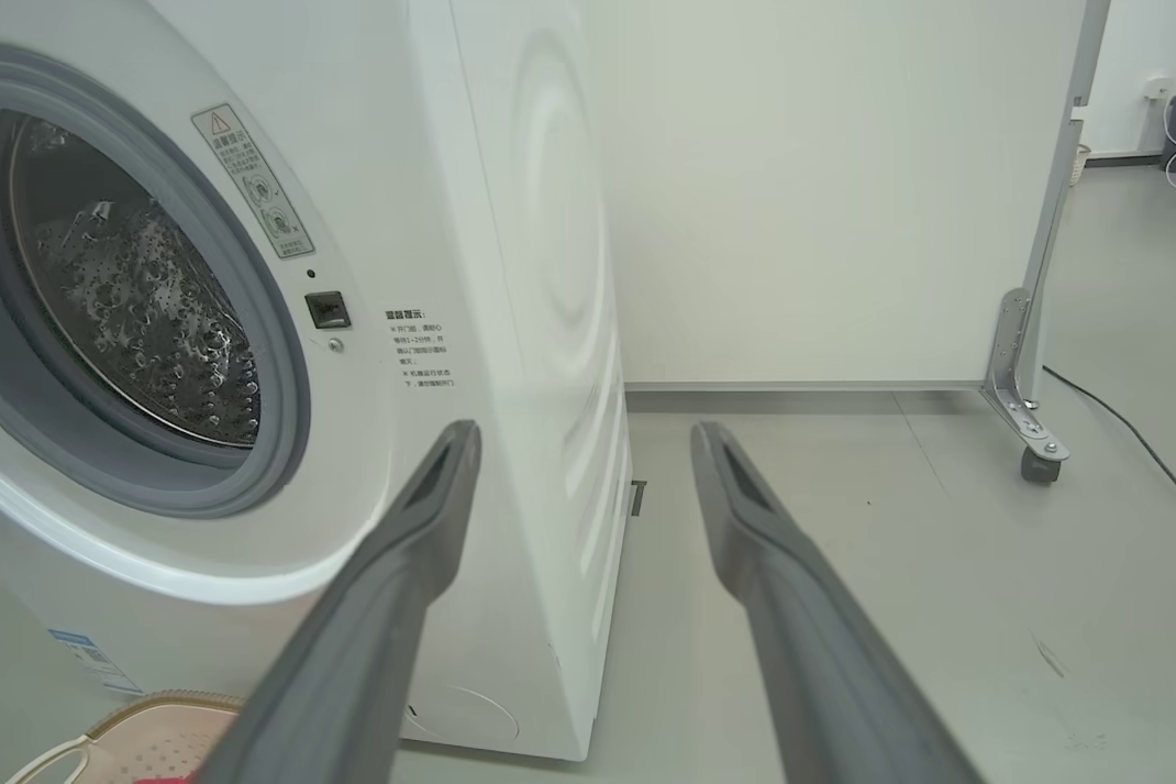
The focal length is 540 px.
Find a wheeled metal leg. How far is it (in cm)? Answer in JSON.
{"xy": [1045, 455], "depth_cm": 68.7}
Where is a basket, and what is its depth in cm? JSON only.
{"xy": [152, 741], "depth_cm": 44.1}
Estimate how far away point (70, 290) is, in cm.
44.5
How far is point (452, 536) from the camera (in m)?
0.084
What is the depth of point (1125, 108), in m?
2.042
